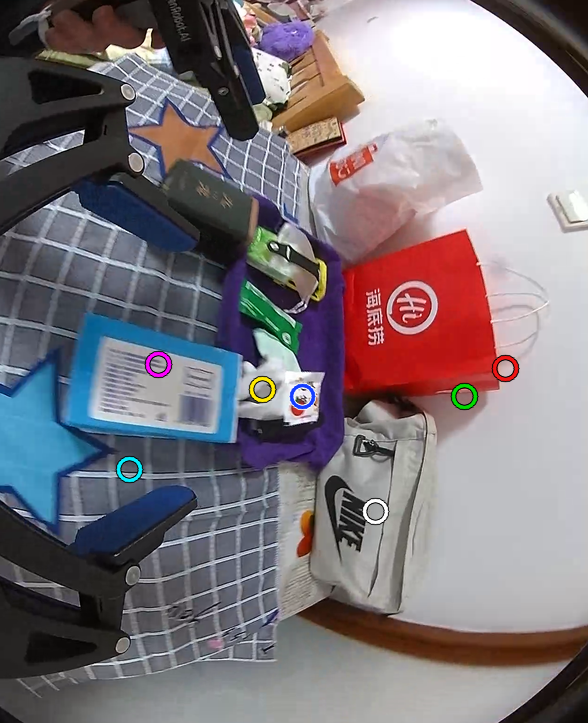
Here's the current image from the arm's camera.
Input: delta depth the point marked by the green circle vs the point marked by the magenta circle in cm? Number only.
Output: 21.4
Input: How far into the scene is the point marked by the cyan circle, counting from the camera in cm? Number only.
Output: 23.1
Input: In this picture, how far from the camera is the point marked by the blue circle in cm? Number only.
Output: 33.3
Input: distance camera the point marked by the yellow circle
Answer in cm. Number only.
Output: 30.0
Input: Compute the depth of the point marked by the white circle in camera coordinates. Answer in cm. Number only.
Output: 35.9
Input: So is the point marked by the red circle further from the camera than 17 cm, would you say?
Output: Yes.
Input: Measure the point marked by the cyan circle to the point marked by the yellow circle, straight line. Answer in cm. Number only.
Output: 16.1
